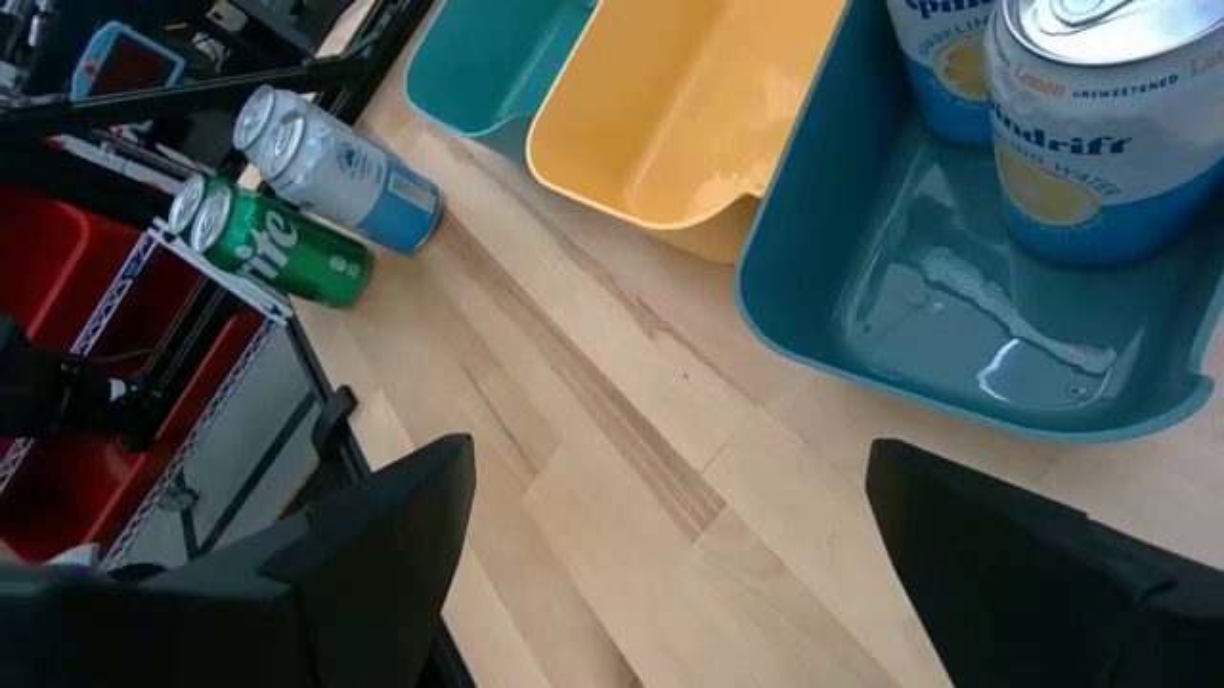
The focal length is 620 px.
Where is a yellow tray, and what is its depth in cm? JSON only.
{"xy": [660, 130], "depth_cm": 38.5}
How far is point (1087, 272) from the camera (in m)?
0.240
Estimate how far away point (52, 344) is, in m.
1.410
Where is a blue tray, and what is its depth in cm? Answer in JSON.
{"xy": [894, 293], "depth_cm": 28.1}
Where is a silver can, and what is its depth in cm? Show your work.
Pixel: (326, 169)
Endpoints: (333, 221), (369, 142)
Apparent span = sqrt((369 - 333)**2 + (221 - 142)**2) = 87 px
Real span ~ 6.2 cm
Depth = focal length * real span / apparent span = 620 * 6.2 / 87 = 44.2 cm
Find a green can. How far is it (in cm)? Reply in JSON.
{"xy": [257, 239], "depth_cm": 45.6}
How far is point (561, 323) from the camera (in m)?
0.396
